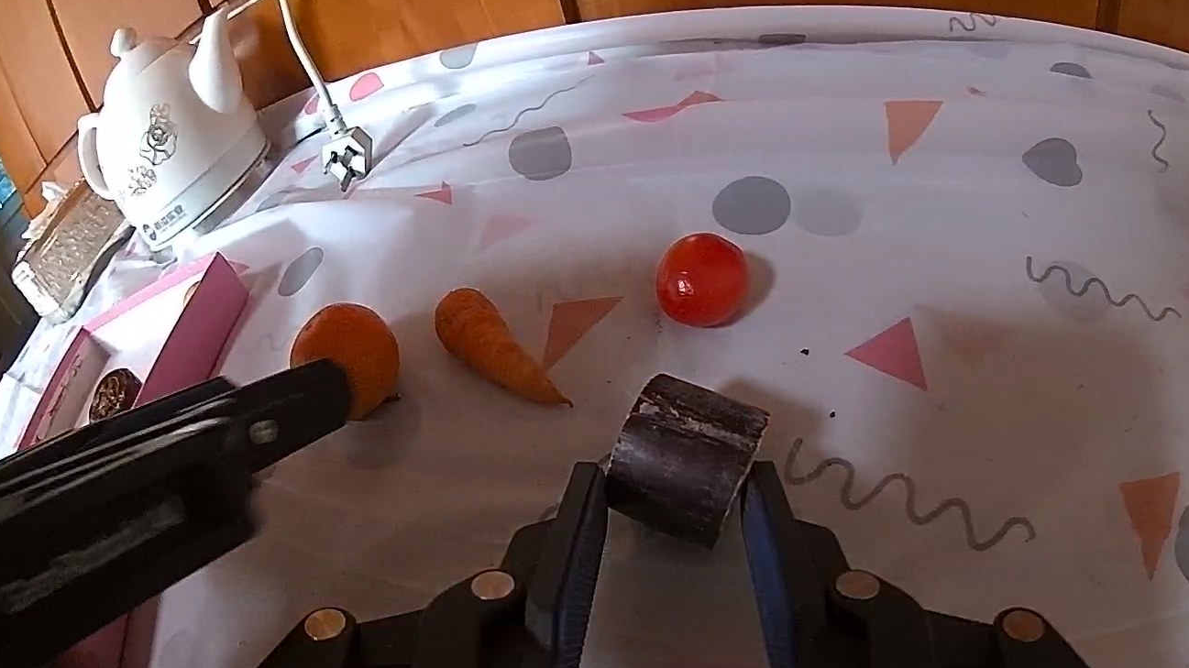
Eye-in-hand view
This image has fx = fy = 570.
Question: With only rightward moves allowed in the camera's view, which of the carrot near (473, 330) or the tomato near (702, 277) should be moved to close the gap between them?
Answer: the carrot

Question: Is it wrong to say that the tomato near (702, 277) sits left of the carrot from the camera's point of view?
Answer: yes

